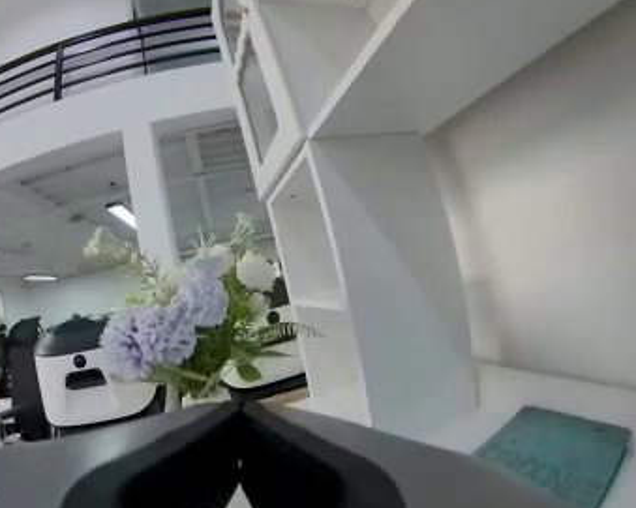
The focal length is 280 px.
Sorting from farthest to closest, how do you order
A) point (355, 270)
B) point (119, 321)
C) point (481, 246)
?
point (481, 246), point (355, 270), point (119, 321)

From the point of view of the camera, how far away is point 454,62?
0.304 m

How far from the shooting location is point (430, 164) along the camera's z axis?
0.503 metres

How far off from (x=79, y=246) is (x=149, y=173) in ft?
8.510

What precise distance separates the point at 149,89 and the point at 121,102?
0.730 feet

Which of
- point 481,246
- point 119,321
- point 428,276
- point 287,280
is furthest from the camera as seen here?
point 287,280

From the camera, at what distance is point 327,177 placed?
1.379 feet

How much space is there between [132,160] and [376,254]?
1833 millimetres

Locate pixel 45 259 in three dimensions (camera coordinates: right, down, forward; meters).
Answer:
(-3.606, 0.027, 2.728)

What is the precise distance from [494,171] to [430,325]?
0.904 feet

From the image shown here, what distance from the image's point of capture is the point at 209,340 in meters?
0.220

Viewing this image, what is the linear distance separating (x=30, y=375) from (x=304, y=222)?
170.9 centimetres

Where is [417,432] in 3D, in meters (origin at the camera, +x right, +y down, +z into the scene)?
(0.176, 0.287, 0.426)

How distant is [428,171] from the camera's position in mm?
498

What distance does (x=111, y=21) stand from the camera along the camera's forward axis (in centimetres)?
183.1

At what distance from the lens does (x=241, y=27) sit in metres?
0.503

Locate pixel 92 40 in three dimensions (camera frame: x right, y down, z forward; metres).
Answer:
(-1.802, -1.931, 1.643)

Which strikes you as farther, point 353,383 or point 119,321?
point 353,383

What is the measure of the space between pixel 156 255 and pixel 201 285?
5.427 ft

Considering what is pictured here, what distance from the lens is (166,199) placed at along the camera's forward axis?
1759 mm

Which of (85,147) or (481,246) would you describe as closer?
(481,246)

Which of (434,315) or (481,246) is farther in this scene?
(481,246)

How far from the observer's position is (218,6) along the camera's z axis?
2.010 feet
